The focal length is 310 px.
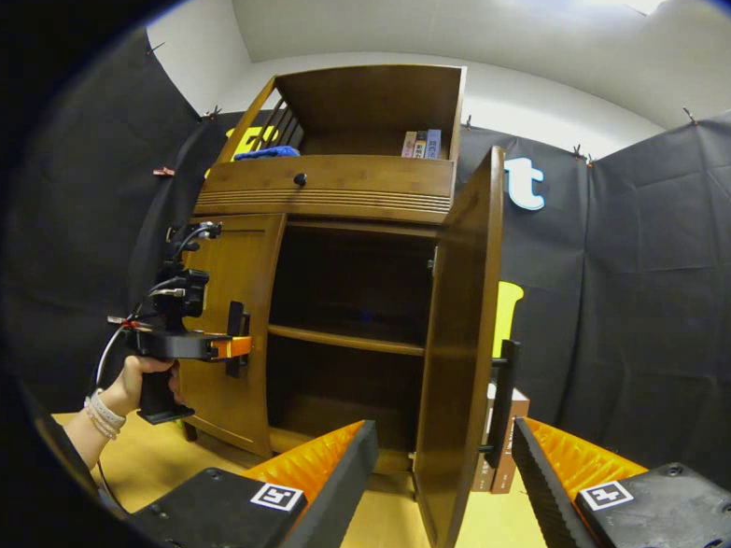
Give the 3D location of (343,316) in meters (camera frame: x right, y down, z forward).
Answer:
(-0.064, 0.131, 0.813)

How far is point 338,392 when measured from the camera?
83.8 cm

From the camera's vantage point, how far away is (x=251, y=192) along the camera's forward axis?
574 millimetres

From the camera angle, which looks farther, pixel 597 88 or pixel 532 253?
pixel 597 88

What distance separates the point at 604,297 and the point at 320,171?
39.77 inches

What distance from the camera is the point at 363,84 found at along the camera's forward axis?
776 millimetres

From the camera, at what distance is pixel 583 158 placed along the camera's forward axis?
102.8 centimetres

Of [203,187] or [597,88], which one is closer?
[203,187]

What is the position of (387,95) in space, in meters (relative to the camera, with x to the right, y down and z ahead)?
(0.029, -0.647, 0.808)

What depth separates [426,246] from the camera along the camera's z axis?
57.1 centimetres

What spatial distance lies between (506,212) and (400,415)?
885mm

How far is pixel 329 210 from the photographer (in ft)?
1.72

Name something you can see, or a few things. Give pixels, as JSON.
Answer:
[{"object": "wooden floor", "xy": [395, 541]}]

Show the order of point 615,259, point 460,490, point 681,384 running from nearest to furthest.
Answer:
point 460,490 → point 681,384 → point 615,259

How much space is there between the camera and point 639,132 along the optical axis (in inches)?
56.47

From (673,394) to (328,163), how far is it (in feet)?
3.65

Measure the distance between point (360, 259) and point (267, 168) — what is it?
0.38 meters

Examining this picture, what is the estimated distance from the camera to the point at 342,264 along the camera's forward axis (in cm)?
84.0
